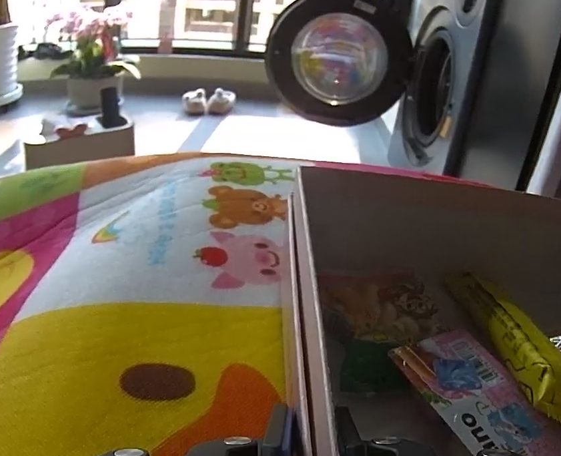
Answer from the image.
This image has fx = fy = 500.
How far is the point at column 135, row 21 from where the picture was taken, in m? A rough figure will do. Estimated at 2.4 meters.
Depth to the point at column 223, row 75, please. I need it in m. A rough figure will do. 2.5 meters.
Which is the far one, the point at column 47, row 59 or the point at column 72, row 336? The point at column 47, row 59 is further.
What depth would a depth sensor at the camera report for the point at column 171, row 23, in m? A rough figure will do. Roughly 2.5 meters.
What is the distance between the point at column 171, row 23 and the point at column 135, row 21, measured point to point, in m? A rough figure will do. 0.2 meters
